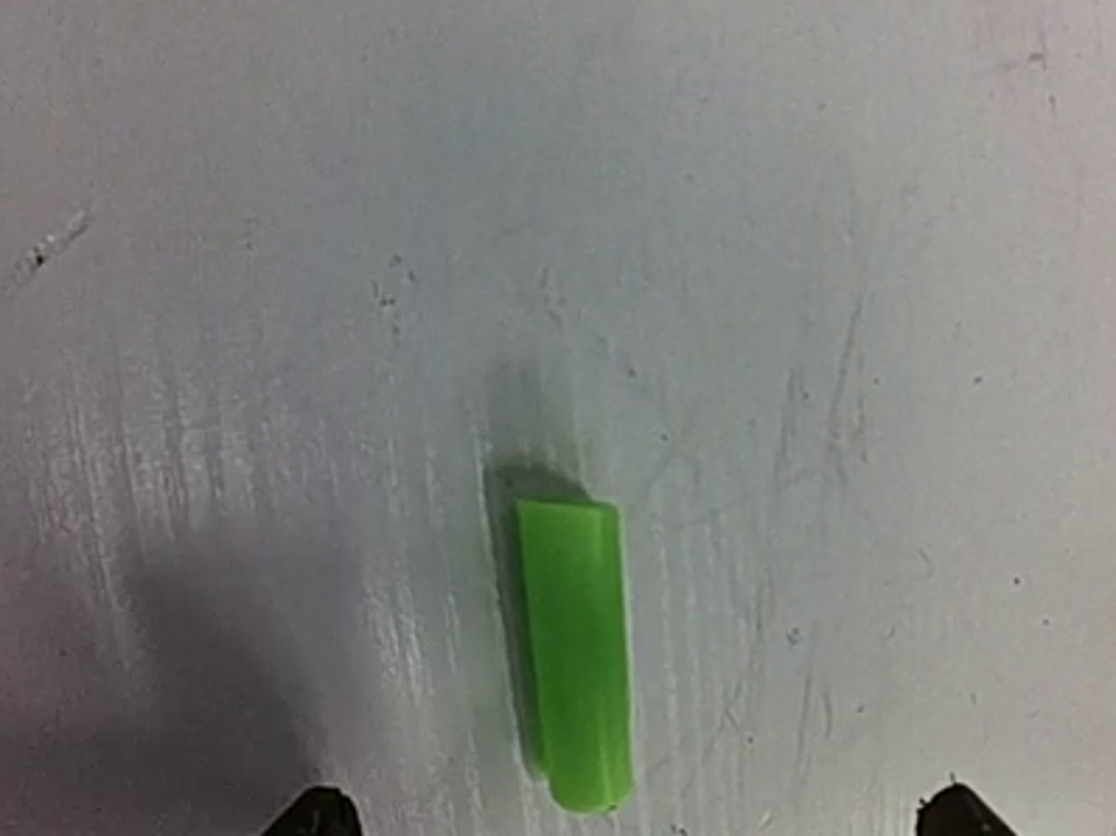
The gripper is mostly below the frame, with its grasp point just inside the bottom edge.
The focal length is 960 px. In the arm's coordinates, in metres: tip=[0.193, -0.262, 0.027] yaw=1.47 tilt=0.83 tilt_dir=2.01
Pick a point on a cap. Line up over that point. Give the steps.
Cap: pixel (576, 649)
Going straight down, the gripper lands at: (526, 758)
Gap right in the image ~ 0.004 m
Gap up in the image ~ 0.016 m
Image right, in the arm's axes = (cos(yaw), sin(yaw)) = (cos(1.47), sin(1.47)) = (0.101, 0.995)
Image up, in the arm's axes = (-sin(yaw), cos(yaw)) = (-0.995, 0.101)
Move = gap right * image right + gap up * image up = 0.004 * (0.101, 0.995) + 0.016 * (-0.995, 0.101) = (-0.016, 0.006) m
Goal = tip + move = (0.193, -0.262) + (-0.016, 0.006) = (0.177, -0.256) m
Length of the move = sqrt((-0.016)**2 + 0.006**2) = 0.017 m
Already lined up (within 0.02 m)? 0.017 < 0.02, so yes
